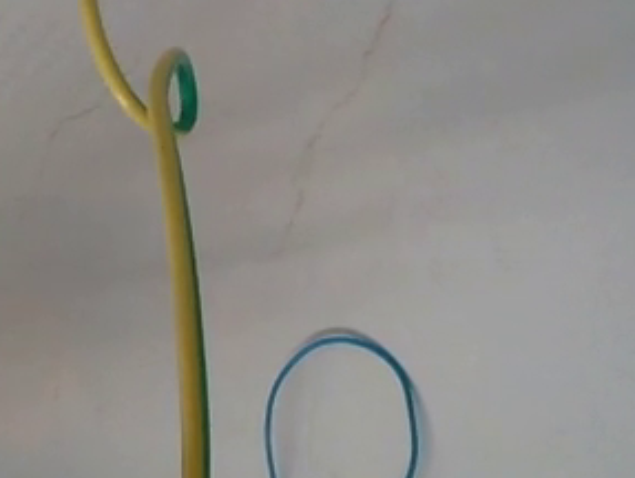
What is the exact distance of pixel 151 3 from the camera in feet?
1.123

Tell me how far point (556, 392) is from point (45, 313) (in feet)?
0.819

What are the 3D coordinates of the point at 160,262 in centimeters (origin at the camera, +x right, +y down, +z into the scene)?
(-6.2, 0.9, 33.7)

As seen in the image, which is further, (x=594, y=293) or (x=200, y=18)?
(x=200, y=18)

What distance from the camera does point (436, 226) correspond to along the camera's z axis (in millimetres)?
255

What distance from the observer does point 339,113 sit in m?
0.278

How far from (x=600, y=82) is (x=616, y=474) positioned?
95mm

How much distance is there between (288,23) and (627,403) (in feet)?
0.516

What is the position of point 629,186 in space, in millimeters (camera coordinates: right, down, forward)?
(73, -12, 220)

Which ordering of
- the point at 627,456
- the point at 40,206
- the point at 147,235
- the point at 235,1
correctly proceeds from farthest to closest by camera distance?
1. the point at 40,206
2. the point at 147,235
3. the point at 235,1
4. the point at 627,456

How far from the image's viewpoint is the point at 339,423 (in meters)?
0.277

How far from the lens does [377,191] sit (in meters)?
0.268

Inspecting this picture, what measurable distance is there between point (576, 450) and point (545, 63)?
0.098 meters

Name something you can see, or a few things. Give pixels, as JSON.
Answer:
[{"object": "blue cable", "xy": [350, 339]}]

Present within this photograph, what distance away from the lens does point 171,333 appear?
33.3 centimetres

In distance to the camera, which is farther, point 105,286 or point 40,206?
point 40,206

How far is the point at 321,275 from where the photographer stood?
282 mm

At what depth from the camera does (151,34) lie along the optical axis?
0.342m
